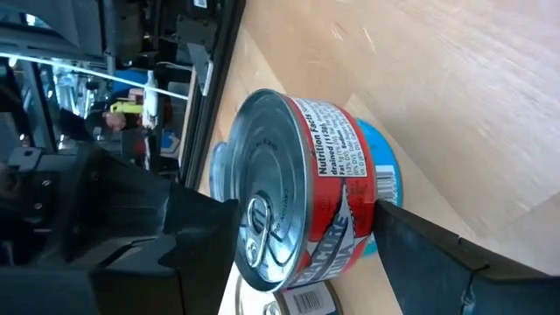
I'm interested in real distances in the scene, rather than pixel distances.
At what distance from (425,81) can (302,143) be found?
0.229 feet

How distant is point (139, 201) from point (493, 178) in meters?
0.15

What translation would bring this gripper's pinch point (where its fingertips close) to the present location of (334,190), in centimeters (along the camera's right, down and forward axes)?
(0.8, -0.9, -1.2)

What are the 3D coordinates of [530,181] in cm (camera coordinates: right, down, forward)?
(8.3, 0.7, 9.3)

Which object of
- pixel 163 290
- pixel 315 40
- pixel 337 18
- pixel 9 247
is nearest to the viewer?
pixel 163 290

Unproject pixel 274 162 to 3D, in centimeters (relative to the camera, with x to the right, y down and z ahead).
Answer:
(-0.3, 0.1, 11.3)

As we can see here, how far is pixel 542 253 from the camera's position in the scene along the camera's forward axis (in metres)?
0.09

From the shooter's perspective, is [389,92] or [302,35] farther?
[302,35]

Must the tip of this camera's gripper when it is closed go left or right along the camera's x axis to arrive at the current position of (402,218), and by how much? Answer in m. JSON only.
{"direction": "right", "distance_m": 0.026}

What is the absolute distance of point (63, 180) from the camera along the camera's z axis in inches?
4.88

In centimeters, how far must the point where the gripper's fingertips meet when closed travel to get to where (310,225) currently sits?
1.5

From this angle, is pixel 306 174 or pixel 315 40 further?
pixel 315 40

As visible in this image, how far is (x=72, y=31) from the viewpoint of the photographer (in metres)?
0.26

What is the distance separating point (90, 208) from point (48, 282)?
11.2 centimetres

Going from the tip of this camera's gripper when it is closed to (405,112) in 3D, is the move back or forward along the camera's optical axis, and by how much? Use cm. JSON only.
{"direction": "forward", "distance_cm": 2.5}

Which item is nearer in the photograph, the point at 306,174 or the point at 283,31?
the point at 306,174

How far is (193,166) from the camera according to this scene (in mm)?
467

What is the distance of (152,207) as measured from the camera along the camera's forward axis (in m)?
0.14

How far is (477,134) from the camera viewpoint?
107 millimetres

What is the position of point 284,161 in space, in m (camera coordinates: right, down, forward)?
(0.001, 0.000, 0.107)

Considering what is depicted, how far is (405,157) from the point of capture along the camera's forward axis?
13.6cm

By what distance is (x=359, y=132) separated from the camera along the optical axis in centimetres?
11.3

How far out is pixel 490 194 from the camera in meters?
0.10

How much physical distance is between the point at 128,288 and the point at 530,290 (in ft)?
0.20

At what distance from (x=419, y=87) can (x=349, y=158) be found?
5.6 centimetres

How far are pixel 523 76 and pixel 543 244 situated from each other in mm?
56

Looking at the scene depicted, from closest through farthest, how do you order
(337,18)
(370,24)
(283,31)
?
(370,24) < (337,18) < (283,31)
